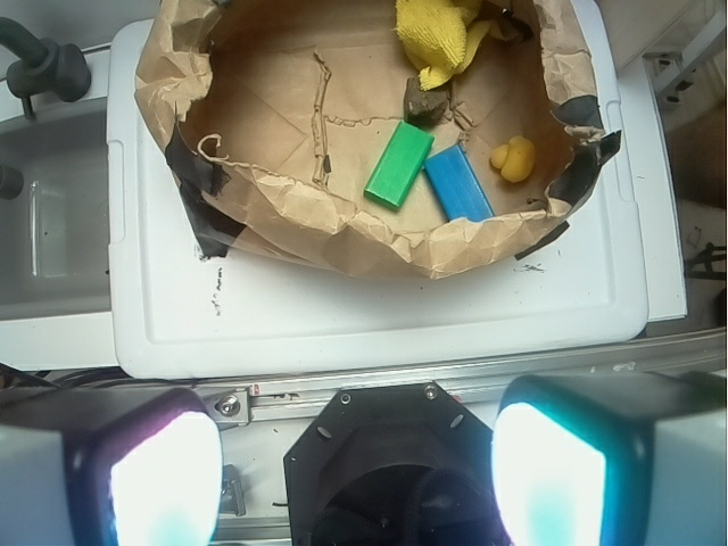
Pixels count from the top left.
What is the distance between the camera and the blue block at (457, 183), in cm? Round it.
About 27 centimetres.
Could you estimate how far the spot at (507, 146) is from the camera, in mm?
About 280 millimetres.
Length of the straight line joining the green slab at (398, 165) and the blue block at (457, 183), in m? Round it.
About 0.05 metres.
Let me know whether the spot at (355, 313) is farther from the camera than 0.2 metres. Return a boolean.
True
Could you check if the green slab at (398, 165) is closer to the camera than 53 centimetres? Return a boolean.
True
